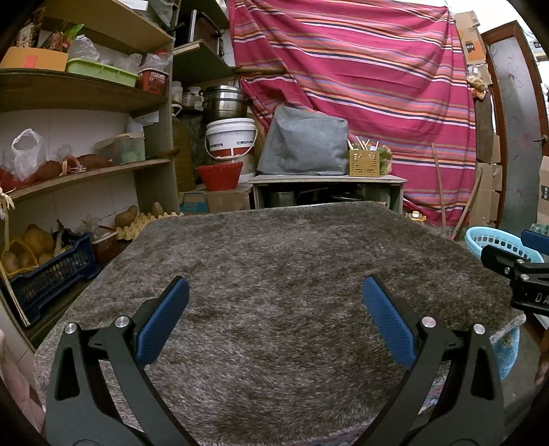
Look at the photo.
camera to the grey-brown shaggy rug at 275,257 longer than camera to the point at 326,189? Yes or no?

no

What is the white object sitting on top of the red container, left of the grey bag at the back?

a white bucket

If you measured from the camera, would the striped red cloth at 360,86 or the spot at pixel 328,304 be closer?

the spot at pixel 328,304

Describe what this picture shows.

A gripper reaches toward a large surface covered in dark grey-brown fabric in a cluttered storage room, with crowded shelves on the left and a pink-red striped cloth hanging at the back.

